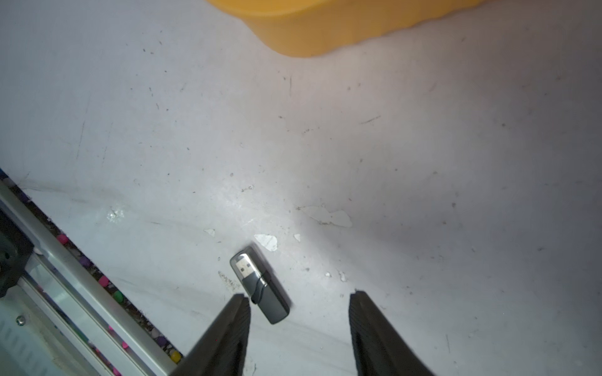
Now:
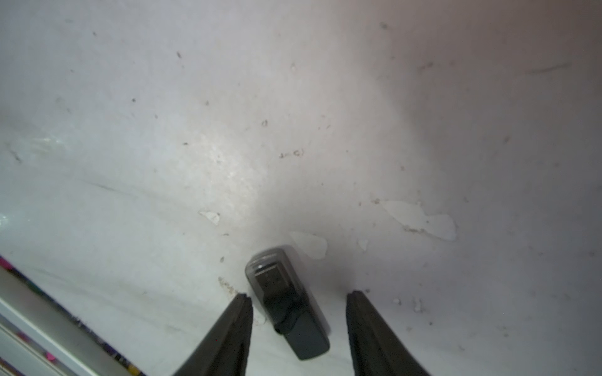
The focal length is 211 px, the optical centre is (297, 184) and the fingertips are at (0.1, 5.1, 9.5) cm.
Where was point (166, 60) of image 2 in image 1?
[182, 151]
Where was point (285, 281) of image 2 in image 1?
[252, 266]
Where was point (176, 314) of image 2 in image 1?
[196, 301]
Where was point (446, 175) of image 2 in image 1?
[334, 186]
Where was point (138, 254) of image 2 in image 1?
[173, 261]
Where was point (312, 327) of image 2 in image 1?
[274, 298]
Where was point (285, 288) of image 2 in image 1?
[253, 271]
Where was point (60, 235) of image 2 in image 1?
[133, 255]
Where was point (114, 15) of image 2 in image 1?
[154, 128]
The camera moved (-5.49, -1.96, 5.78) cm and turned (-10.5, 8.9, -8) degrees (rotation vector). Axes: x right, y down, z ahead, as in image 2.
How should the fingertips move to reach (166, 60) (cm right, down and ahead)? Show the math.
Same point in image 1: (182, 151)
Lens distortion: small
Corrected for the turn = (182, 151) rotated by (10.5, -8.9, 8) degrees = (136, 82)
Parallax in x = 136 - 166 = -30 px
Pixels from centre = 136 - 297 = -161 px
Depth = (focal length * move right - pixels from centre * move ahead) / parallax = (211 * (-5.49) - (-161) * 5.78) / (-30) = (-1158.39 - (-930.58)) / (-30) = -227.81 / (-30) = 7.6 cm
Right of the camera ≈ -4.7 cm
Down from the camera ≈ -4.2 cm
From the fingertips = (right, down, depth) - fingertips = (-4.7, -4.2, 7.6) - (0.1, 5.1, 9.5) = (-4.8, -9.3, -1.9) cm
Between the fingers? no
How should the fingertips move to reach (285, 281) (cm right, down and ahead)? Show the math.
Same point in image 1: (252, 266)
Lens distortion: small
Corrected for the turn = (252, 266) rotated by (10.5, -8.9, 8) degrees = (211, 218)
Parallax in x = 211 - 285 = -74 px
Pixels from centre = 211 - 297 = -86 px
Depth = (focal length * move right - pixels from centre * move ahead) / parallax = (211 * (-5.49) - (-86) * 5.78) / (-74) = (-1158.39 - (-497.08)) / (-74) = -661.31 / (-74) = 8.9 cm
Right of the camera ≈ -0.5 cm
Down from the camera ≈ 3.8 cm
From the fingertips = (right, down, depth) - fingertips = (-0.5, 3.8, 8.9) - (0.1, 5.1, 9.5) = (-0.6, -1.3, -0.6) cm
Between the fingers? maybe
